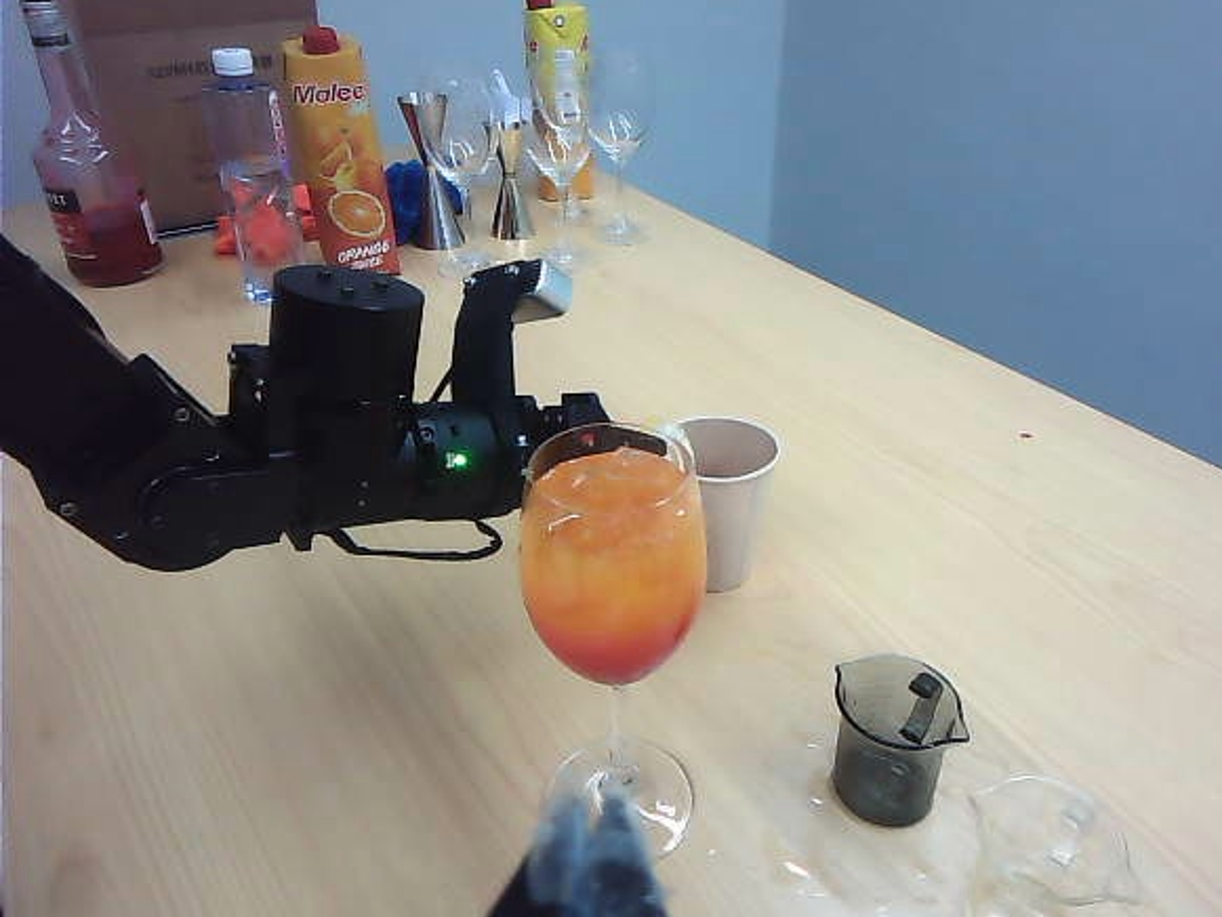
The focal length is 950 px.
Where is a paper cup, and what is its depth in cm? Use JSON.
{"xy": [737, 451], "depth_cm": 61.2}
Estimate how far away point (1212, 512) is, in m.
0.690
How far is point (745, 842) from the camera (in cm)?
45.7
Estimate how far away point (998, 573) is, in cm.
62.9
